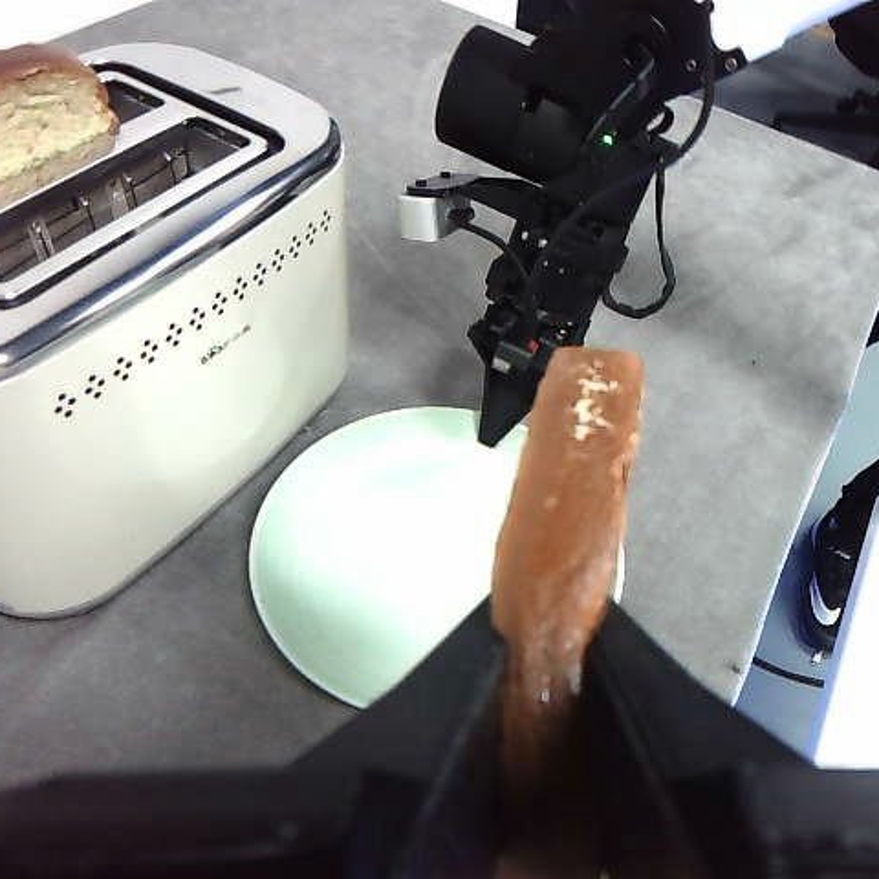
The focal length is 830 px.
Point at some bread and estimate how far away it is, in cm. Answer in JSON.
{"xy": [30, 118], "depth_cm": 33.9}
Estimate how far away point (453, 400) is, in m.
0.556
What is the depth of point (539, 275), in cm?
41.8
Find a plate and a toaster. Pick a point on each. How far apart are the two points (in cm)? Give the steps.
Plate: at (376, 530), depth ≈ 47.0 cm
Toaster: at (149, 337), depth ≈ 34.1 cm
Offset across the image ≈ 11.4 cm
Depth offset = 47.0 − 34.1 = 12.9 cm
Distance = √(offset across the image² + depth offset²) = √(11.4² + 12.9²) = 17.2 cm
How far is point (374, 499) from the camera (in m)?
0.482
